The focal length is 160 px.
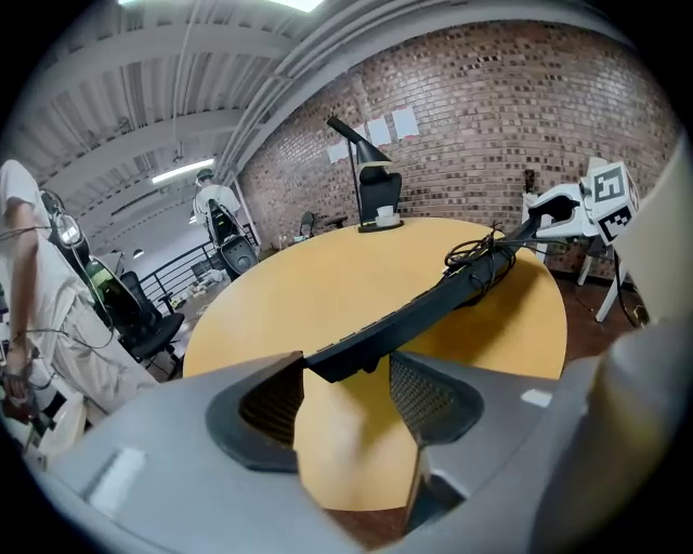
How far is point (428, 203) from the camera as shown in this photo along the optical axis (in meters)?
1.50

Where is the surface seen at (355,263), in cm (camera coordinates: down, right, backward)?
(-3.2, 2.9, -45.7)

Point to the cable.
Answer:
(482,254)

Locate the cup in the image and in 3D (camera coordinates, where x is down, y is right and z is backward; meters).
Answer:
(382,220), at (-0.243, 0.165, -0.695)

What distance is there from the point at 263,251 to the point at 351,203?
130.86 inches

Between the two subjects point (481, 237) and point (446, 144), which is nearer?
point (481, 237)

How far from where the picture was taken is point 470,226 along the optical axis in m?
0.50

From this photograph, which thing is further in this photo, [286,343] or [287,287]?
[287,287]

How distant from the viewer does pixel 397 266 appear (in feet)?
1.25

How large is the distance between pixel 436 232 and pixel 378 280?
34.4 centimetres

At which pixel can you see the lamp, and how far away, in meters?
(368, 153), 0.564 meters

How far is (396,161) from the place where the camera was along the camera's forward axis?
57.75 inches

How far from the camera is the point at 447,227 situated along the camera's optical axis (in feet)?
1.76

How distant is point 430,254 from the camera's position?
0.39 m

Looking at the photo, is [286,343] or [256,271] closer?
[286,343]

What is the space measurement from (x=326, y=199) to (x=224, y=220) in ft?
4.73

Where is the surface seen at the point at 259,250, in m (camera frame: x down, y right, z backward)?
(-0.720, -2.535, -4.462)

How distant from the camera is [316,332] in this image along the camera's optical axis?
10.16 inches

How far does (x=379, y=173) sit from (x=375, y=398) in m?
1.46

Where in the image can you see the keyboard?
[433, 308]

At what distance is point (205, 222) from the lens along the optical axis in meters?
1.37

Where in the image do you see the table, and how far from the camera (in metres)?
(314,292), 0.372 metres

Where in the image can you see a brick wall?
(487,108)
